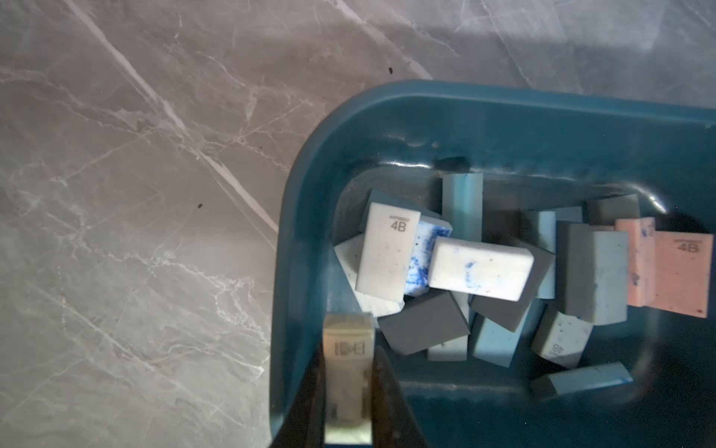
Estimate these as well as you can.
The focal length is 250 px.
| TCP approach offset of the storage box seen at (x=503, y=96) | 3.7 centimeters |
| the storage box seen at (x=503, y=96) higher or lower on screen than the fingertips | higher |
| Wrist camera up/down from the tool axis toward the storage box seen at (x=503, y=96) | up |
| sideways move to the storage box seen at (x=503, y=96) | right by 5.6 centimeters |
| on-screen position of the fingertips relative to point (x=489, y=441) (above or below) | above |
